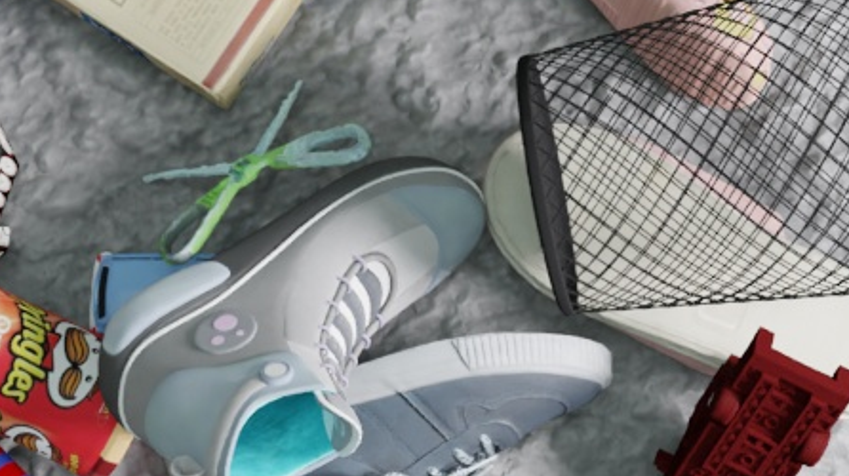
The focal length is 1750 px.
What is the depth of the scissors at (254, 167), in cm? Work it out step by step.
Opposite edges: (162, 249), (367, 131)
Actual size across the view ≈ 14.2 cm
Size in pixels = √((367 − 162)² + (249 − 131)²) = 237 px
Distance from the camera = focal length × actual size / size in pixels = 1750 × 14.2 / 237 = 104.9 cm
